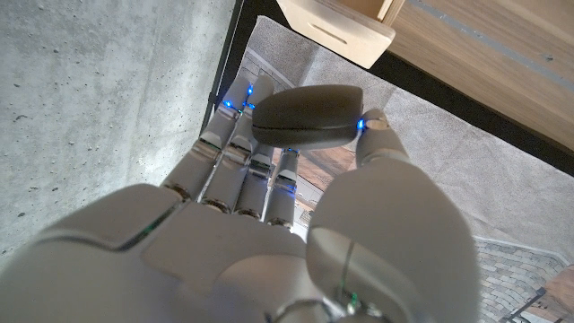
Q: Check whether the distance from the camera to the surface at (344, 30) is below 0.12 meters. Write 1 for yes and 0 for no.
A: 0
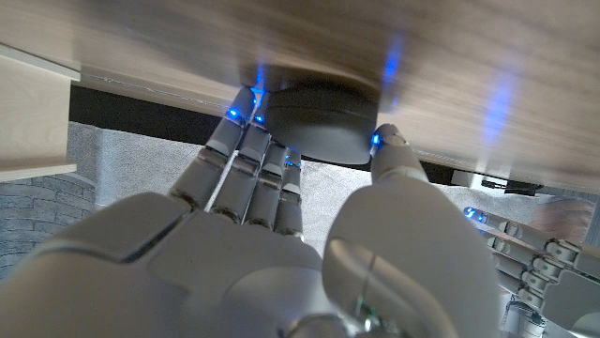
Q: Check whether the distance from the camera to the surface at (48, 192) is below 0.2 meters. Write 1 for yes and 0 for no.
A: 0
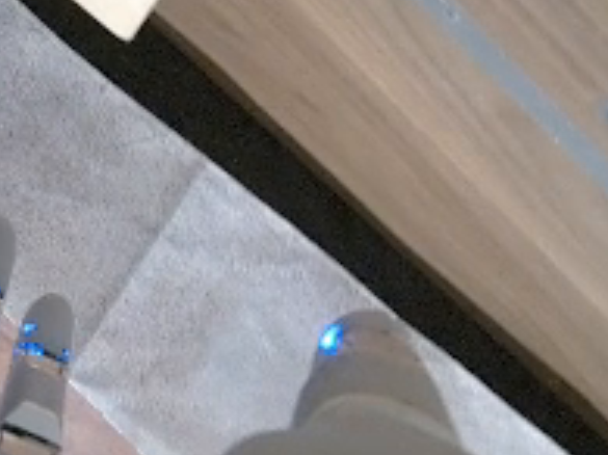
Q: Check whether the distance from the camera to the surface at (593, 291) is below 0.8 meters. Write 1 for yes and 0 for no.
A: 1
